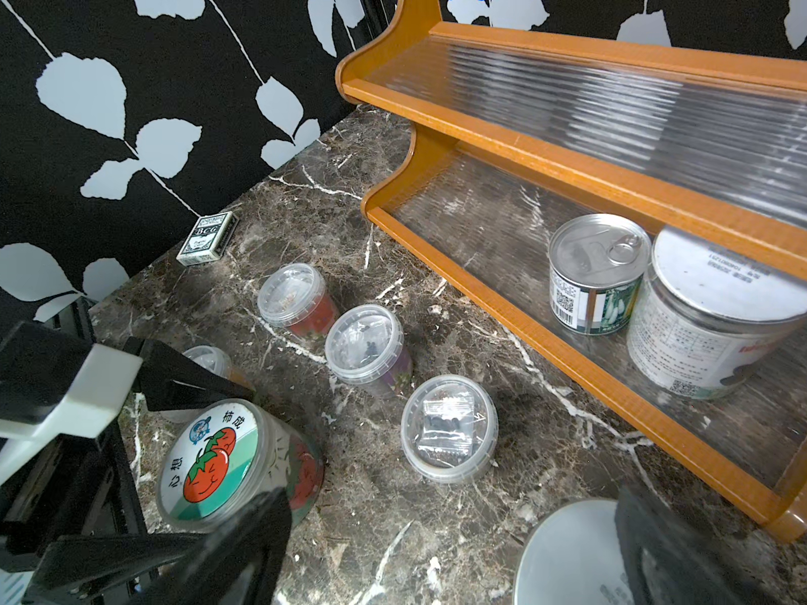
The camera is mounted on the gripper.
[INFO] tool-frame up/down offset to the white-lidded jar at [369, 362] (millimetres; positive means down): 76
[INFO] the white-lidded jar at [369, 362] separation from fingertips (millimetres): 202
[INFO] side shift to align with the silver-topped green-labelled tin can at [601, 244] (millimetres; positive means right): 120
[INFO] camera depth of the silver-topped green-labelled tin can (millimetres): 269
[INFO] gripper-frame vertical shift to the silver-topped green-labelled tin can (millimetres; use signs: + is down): -11
